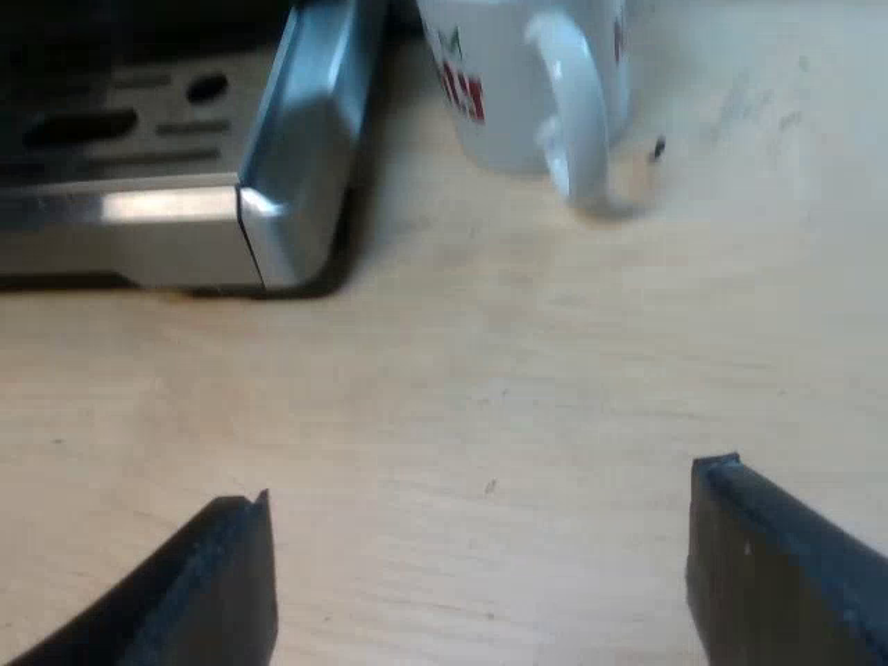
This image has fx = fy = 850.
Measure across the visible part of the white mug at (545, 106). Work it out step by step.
True size ≈ 7.9 cm
Edge pixels: (450, 106), (630, 106)
Apparent size = 630 - 450 = 180 px
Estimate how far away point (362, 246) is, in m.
0.375
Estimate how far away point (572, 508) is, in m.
0.291
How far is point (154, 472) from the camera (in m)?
0.334
